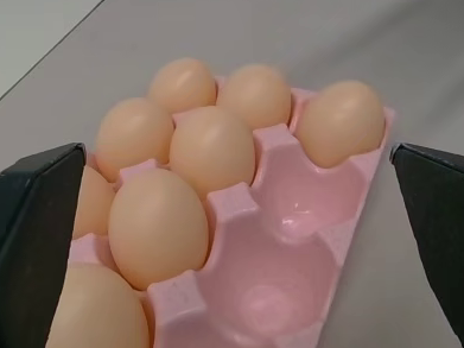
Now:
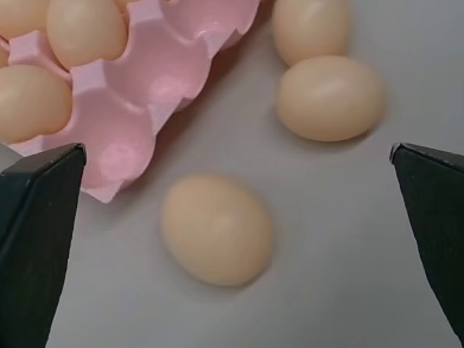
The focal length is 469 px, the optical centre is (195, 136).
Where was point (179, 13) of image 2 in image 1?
[221, 286]
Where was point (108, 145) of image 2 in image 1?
out of view
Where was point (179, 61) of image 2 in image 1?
out of view
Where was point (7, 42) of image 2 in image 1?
out of view
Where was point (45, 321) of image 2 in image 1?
on the gripper
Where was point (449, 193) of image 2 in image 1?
on the gripper
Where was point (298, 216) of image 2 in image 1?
out of view
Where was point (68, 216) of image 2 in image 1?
on the gripper
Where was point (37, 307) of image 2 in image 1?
on the gripper
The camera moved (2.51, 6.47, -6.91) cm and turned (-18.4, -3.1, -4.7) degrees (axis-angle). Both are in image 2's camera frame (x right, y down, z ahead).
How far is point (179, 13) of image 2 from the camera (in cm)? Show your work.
In image 1: (221, 286)
Lens distortion: small
Without the rotation = (221, 286) rotated by (18.4, 3.1, 4.7) degrees = (239, 134)
Shift in y = 134 - 13 = 121 px
Pixels from centre = 134 - 136 = -2 px
Depth = (focal length * move down - pixels from centre * move ahead) / shift = (469 * 6.47 - (-2) * (-6.91)) / 121 = (3034.43 - 13.82) / 121 = 3020.61 / 121 = 25.0 cm
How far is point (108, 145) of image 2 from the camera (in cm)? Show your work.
In image 1: out of view, so can't triangulate
Depth ≈ 22.3 cm
